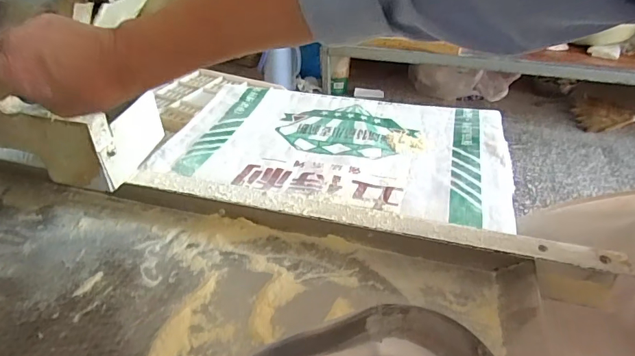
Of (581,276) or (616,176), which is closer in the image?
(581,276)

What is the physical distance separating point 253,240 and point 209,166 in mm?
136

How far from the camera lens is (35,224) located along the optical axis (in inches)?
24.05

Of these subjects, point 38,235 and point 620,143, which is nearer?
point 38,235

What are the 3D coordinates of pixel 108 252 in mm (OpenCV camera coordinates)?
(-272, 97, 568)

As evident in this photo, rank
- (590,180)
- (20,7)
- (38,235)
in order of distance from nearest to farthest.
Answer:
(20,7) < (38,235) < (590,180)

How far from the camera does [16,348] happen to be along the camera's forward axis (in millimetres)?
459

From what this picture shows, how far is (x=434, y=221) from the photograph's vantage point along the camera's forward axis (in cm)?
52.4

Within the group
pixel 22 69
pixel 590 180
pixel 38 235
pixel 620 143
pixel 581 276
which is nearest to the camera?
pixel 22 69

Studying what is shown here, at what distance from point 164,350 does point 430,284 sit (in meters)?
0.303

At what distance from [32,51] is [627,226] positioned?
2.186 ft

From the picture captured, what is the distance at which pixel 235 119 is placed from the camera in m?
0.766

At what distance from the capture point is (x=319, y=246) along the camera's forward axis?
569 millimetres

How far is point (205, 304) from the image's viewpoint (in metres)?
0.497

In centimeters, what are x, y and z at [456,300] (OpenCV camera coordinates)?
(15.8, 14.0, 49.5)

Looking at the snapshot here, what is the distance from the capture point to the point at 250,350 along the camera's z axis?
1.475ft

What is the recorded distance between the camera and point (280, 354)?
40.1cm

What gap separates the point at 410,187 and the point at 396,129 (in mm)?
173

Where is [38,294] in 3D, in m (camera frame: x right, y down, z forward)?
(-0.331, 0.138, 0.518)

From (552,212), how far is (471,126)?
7.36 inches

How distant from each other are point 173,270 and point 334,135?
33.9 cm

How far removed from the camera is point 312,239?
1.893ft
